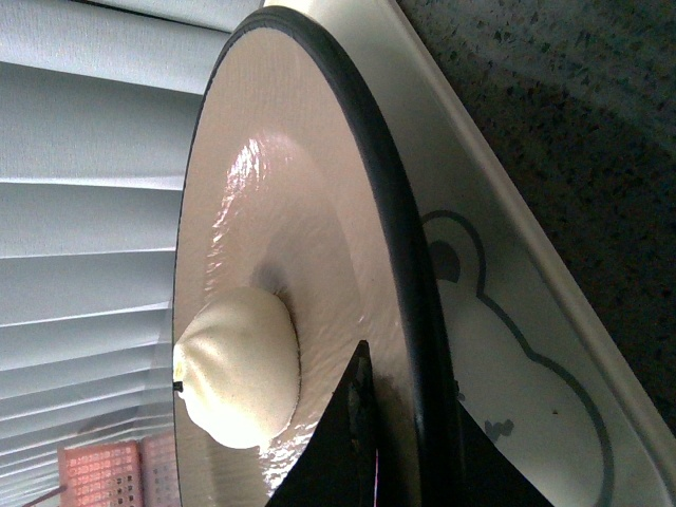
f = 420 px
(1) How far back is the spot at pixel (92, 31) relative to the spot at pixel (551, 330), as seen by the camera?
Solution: 5.7 inches
